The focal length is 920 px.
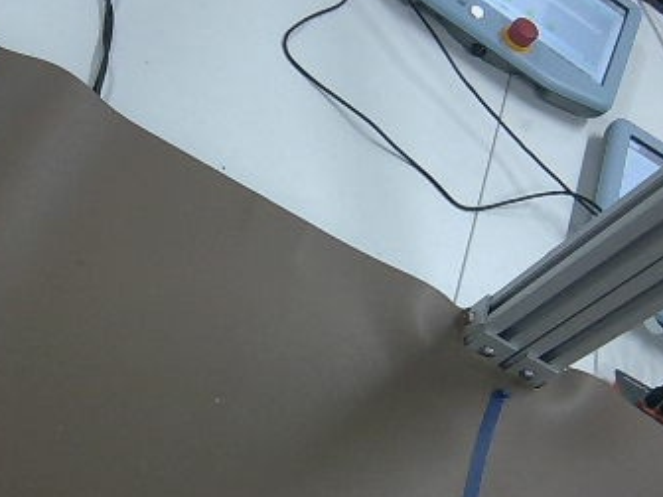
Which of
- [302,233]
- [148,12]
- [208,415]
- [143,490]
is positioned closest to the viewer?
[143,490]

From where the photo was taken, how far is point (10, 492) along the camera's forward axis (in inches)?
17.31

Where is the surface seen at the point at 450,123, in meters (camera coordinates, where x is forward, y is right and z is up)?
(0.924, 0.115, 0.122)

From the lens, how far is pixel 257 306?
567 millimetres

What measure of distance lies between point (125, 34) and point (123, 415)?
0.409 meters

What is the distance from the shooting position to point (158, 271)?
0.547m

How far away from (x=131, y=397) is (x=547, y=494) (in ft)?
0.911

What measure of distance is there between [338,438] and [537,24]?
2.058 feet

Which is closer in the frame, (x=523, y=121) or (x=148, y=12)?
(x=148, y=12)

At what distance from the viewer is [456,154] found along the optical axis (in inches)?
35.55

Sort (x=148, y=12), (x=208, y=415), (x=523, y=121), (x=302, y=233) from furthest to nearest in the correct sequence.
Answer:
(x=523, y=121) → (x=148, y=12) → (x=302, y=233) → (x=208, y=415)

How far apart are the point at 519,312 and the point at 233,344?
18.2 centimetres

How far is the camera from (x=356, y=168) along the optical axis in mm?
832

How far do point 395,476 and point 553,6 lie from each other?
0.672m

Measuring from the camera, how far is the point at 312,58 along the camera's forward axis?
2.887ft

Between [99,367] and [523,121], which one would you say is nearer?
[99,367]

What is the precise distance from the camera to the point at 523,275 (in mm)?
597

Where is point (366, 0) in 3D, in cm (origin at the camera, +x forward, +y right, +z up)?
(96.2, 3.4, 25.2)

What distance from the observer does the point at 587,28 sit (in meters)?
1.062

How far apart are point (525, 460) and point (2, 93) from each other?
407 mm

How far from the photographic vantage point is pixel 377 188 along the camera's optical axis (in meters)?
0.831

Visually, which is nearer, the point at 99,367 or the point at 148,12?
the point at 99,367

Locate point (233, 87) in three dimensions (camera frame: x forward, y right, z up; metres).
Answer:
(0.813, -0.086, 0.142)
